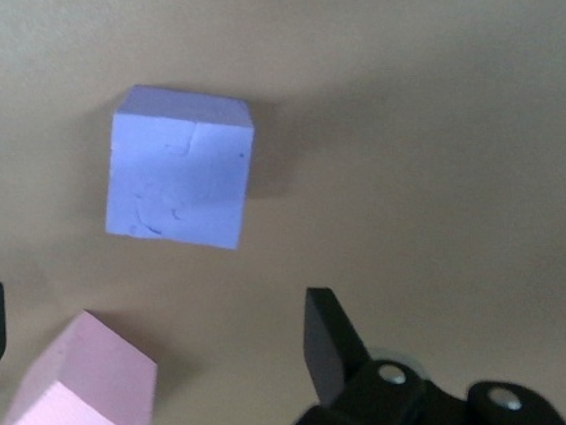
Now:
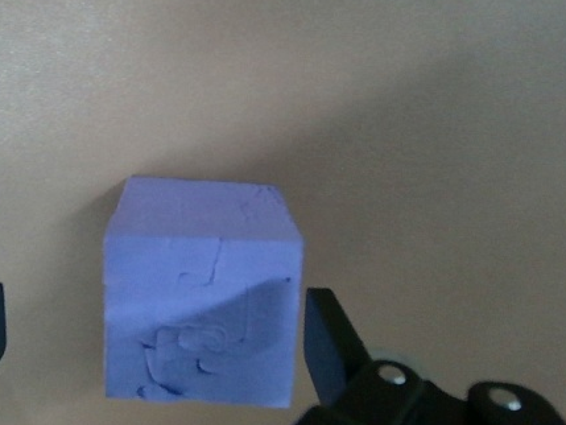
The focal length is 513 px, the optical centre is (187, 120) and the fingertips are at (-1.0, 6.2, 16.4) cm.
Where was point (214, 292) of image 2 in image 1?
[188, 161]
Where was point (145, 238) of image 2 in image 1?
[141, 117]
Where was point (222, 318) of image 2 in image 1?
[193, 180]
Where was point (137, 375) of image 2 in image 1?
[130, 217]
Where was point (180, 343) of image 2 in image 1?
[162, 196]
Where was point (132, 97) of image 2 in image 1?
[140, 23]
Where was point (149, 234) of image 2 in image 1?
[144, 114]
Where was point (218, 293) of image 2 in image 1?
[191, 161]
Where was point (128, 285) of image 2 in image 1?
[127, 151]
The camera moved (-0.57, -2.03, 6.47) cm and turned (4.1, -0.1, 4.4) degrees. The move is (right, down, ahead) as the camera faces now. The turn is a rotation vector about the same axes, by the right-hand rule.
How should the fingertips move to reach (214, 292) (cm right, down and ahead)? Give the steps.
In image 1: (188, 161)
Lens distortion: small
Without the rotation = (188, 161) rotated by (-4.1, 0.1, -4.4) degrees = (193, 198)
Shift in y = 198 - 292 = -94 px
Pixels from centre = 198 - 120 = 78 px
Depth = (focal length × move down - pixels from centre × move ahead) / shift = (513 × (-2.03) - 78 × 6.47) / (-94) = (-1041.39 - 504.66) / (-94) = -1546.05 / (-94) = 16.4 cm
Right of the camera = (x - centre x) × depth / focal length = (214 - 187) × 16.4 / 513 = 0.9 cm
Down from the camera = (y - centre y) × depth / focal length = (292 - 120) × 16.4 / 513 = 5.5 cm
Offset = (right, down, depth) - fingertips = (0.9, 5.5, 16.4) - (-1.0, 6.2, 16.4) = (1.9, -0.7, 0.0) cm
Between the fingers? yes
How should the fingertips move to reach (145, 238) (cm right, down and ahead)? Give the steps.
In image 1: (141, 117)
Lens distortion: small
Without the rotation = (141, 117) rotated by (-4.1, 0.1, -4.4) degrees = (143, 157)
Shift in y = 157 - 238 = -81 px
Pixels from centre = 157 - 120 = 37 px
Depth = (focal length × move down - pixels from centre × move ahead) / shift = (513 × (-2.03) - 37 × 6.47) / (-81) = (-1041.39 - 239.39) / (-81) = -1280.78 / (-81) = 15.8 cm
Right of the camera = (x - centre x) × depth / focal length = (145 - 187) × 15.8 / 513 = -1.3 cm
Down from the camera = (y - centre y) × depth / focal length = (238 - 120) × 15.8 / 513 = 3.6 cm
Offset = (right, down, depth) - fingertips = (-1.3, 3.6, 15.8) - (-1.0, 6.2, 16.4) = (-0.3, -2.6, -0.6) cm
Between the fingers? no
